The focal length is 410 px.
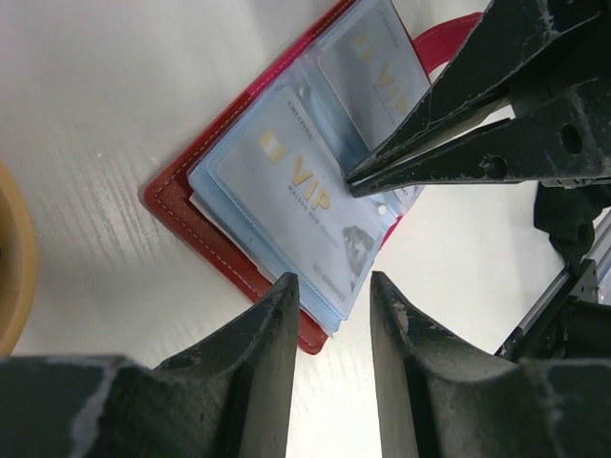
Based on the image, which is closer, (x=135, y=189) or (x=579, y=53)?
(x=579, y=53)

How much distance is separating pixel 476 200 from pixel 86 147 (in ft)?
0.785

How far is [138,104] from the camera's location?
0.460ft

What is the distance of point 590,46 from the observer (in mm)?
92

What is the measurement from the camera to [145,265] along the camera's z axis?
144mm

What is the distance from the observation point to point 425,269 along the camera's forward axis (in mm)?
245

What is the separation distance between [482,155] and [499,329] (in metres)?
0.233

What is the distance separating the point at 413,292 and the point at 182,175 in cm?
15.1

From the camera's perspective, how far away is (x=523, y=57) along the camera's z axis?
0.099m

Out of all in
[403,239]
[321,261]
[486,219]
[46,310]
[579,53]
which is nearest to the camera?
[579,53]

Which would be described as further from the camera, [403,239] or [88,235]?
[403,239]

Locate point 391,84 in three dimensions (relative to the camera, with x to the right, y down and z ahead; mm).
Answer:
(43, -72, 203)

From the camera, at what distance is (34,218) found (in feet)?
0.408

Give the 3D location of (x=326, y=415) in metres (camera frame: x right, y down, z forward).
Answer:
(0.011, 0.091, 0.199)

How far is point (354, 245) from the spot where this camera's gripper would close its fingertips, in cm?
4.7

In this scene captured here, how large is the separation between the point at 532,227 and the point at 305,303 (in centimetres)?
26.0

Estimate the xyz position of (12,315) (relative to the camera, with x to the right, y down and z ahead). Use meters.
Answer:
(-0.057, 0.017, 0.086)

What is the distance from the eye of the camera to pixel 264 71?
16.9 centimetres

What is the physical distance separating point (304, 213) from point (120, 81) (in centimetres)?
8.0

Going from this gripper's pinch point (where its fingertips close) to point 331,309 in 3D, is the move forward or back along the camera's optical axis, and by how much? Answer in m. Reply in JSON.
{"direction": "forward", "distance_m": 0.035}

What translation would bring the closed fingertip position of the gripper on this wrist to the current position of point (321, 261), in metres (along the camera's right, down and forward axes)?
(-0.003, -0.005, 0.030)

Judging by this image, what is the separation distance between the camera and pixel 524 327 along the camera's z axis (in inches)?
13.35

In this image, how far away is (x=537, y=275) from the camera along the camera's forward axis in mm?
355

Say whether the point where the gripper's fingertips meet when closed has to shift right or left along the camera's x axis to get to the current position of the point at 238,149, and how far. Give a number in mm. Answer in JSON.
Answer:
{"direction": "left", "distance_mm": 34}

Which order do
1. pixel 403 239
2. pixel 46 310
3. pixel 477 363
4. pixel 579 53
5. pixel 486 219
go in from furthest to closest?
1. pixel 486 219
2. pixel 403 239
3. pixel 46 310
4. pixel 579 53
5. pixel 477 363
